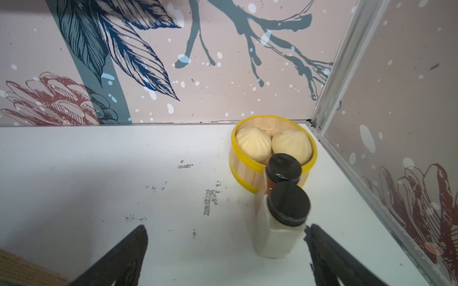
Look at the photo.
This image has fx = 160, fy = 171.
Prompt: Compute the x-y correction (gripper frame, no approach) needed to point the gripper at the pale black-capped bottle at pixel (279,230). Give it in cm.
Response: 5.4 centimeters to the right; 6.5 centimeters down

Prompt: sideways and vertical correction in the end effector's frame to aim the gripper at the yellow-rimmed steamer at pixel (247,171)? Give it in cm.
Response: 3.3 centimeters to the right; 8.0 centimeters down

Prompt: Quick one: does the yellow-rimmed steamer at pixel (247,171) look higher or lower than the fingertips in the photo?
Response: Higher

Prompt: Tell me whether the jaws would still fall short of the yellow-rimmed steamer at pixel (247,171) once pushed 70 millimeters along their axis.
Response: Yes

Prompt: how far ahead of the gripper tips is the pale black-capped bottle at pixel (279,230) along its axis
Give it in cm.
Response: 5.0 centimeters

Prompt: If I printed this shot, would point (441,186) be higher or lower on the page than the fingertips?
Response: Higher

